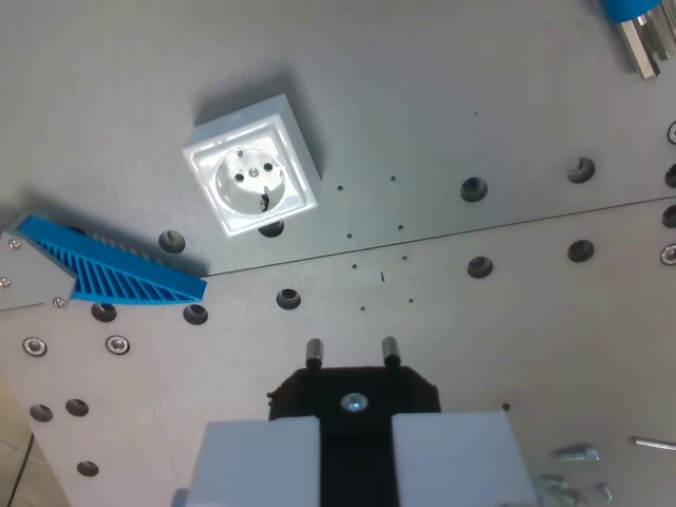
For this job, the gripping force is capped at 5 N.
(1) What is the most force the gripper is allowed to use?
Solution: The gripper may use at most 5 N of force.
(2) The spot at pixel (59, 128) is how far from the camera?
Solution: Approx. 16.2 inches.
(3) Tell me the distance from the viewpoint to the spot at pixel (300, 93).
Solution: Approx. 15.8 inches.
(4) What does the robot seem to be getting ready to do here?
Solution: Possibly pick up the power socket
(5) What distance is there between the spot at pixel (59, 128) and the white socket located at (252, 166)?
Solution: Approx. 5.1 inches.
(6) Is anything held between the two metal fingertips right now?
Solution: No, nothing is between them
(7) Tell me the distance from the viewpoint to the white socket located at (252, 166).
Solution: Approx. 15.3 inches.
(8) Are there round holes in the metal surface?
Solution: Yes, quite a few
